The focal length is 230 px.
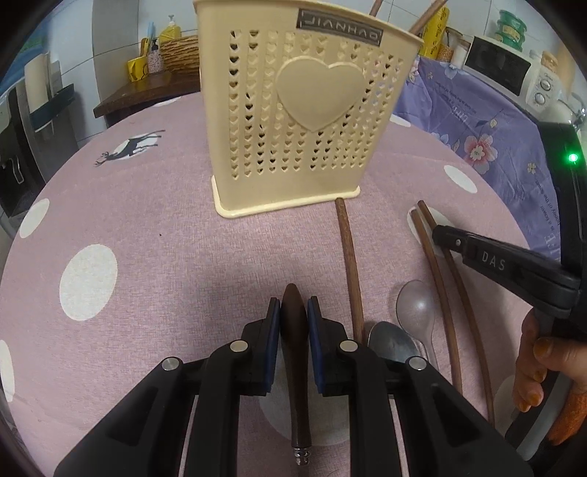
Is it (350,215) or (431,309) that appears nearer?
(431,309)

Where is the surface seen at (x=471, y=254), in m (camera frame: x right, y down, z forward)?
(0.098, 0.004, 0.095)

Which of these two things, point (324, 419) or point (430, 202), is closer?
point (324, 419)

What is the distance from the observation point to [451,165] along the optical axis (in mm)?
305

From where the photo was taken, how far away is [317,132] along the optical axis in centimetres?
13.4

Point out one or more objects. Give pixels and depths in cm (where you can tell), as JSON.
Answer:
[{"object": "microwave", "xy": [513, 77]}, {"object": "dark wooden utensil handle", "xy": [296, 370], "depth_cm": 10.9}, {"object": "cream holder", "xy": [296, 121], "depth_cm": 12.2}, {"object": "metal spoon", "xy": [393, 341], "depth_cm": 11.2}, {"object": "clear plastic spoon", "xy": [415, 308]}]

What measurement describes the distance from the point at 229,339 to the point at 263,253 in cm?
6.4

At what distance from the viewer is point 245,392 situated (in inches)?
2.51

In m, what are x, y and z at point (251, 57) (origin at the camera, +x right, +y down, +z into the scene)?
(-0.021, -0.092, 0.080)

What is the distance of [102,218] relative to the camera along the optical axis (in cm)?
15.4

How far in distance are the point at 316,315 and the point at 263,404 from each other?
60 mm

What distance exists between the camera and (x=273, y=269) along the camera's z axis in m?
0.150

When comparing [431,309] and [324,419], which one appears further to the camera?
[431,309]

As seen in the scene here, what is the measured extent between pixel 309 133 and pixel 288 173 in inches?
1.39

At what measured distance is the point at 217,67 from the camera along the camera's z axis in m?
0.078

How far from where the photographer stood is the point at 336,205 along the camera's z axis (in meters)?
0.191

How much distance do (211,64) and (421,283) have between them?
184 mm

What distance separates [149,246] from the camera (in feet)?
0.480
